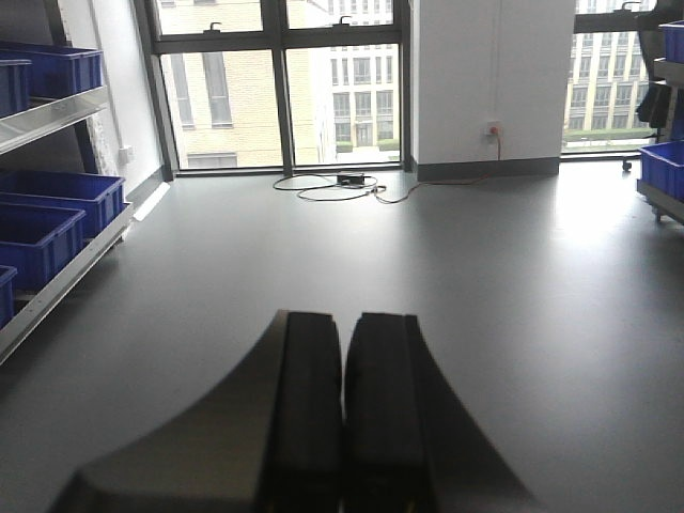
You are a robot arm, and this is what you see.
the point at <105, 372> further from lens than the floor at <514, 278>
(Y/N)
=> N.
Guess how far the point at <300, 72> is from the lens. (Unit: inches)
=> Roughly 131.3 in.
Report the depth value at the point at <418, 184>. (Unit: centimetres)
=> Roughly 316.4 cm.
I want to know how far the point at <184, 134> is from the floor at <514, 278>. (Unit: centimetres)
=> Roughly 239.2 cm.
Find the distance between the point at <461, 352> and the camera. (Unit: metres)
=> Roughly 1.605 m.
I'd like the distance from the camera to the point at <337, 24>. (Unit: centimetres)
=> Roughly 323.4 cm.
